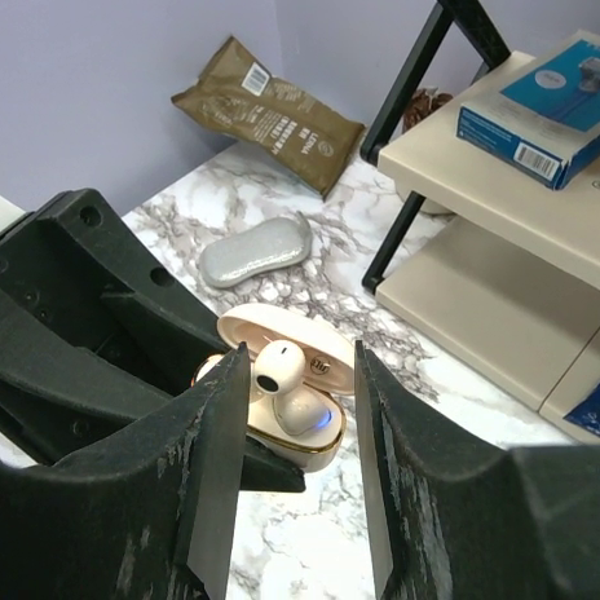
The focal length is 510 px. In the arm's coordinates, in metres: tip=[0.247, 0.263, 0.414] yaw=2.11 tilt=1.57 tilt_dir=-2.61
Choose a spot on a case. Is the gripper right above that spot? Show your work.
Case: at (299, 426)
Going straight down, the gripper lands at: (303, 374)
Gap right in the picture ~ -0.003 m
Gap up in the picture ~ -0.010 m
Picture right, in the arm's axes = (cos(yaw), sin(yaw)) = (cos(2.11), sin(2.11)) = (-0.513, 0.858)
Picture up, in the arm's axes = (-sin(yaw), cos(yaw)) = (-0.858, -0.513)
Move = gap right * picture right + gap up * picture up = -0.003 * (-0.513, 0.858) + (-0.010) * (-0.858, -0.513) = (0.010, 0.003) m
Target = tip + move = (0.247, 0.263) + (0.010, 0.003) = (0.257, 0.266) m
Distance to move = sqrt(0.010**2 + 0.003**2) = 0.010 m
Lined up (within 0.02 m)? 0.010 < 0.02, so yes
